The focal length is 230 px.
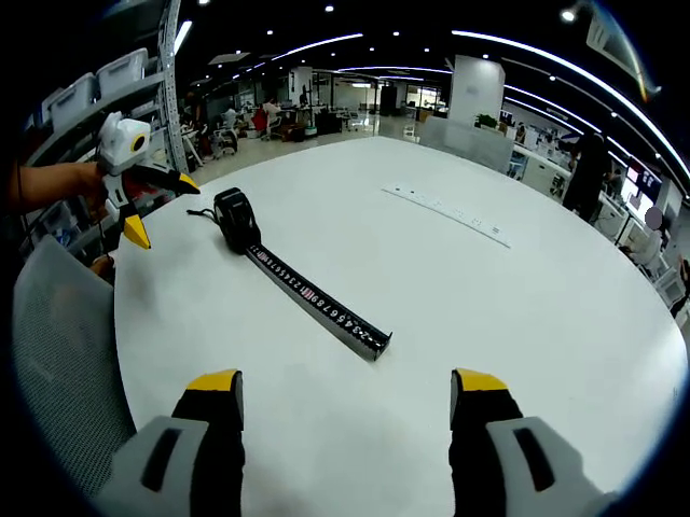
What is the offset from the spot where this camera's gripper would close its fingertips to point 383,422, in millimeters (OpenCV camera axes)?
(24, 68, 30)

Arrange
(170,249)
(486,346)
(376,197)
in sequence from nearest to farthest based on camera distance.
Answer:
(486,346) < (170,249) < (376,197)

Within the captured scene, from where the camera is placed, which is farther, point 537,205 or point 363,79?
point 363,79

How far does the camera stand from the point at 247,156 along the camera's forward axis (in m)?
3.393

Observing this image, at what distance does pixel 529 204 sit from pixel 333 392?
2.413ft

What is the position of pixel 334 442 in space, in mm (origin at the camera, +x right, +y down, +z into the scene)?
(-12, 141, 142)

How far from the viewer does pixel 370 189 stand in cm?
48.6

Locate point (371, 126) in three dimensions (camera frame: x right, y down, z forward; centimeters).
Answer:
(50.5, -323.6, 455.3)

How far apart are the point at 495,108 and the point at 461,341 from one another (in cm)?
555.1

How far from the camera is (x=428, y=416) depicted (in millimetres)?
157

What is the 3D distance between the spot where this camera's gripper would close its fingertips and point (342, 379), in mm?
73

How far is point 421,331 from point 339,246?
0.168 meters

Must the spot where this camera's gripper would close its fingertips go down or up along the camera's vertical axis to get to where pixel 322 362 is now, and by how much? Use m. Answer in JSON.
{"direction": "down", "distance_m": 0.028}

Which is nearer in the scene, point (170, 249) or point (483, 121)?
point (170, 249)

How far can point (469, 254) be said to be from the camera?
1.053 ft

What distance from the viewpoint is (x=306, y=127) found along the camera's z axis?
4.073 meters

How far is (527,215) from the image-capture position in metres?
0.455

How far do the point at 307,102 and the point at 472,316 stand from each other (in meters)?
5.830

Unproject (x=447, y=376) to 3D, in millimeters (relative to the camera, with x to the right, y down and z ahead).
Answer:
(94, 105, 184)

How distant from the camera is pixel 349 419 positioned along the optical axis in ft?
0.518

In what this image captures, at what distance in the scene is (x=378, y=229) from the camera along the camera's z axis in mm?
360

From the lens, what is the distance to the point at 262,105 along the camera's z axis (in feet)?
12.941

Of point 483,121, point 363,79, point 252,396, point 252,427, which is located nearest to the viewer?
point 252,427

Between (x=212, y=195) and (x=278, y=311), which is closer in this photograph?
(x=278, y=311)

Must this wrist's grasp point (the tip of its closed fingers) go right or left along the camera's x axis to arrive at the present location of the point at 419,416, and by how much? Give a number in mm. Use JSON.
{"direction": "right", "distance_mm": 56}

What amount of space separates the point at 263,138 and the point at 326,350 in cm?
554.9

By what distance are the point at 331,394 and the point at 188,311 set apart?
0.203 meters
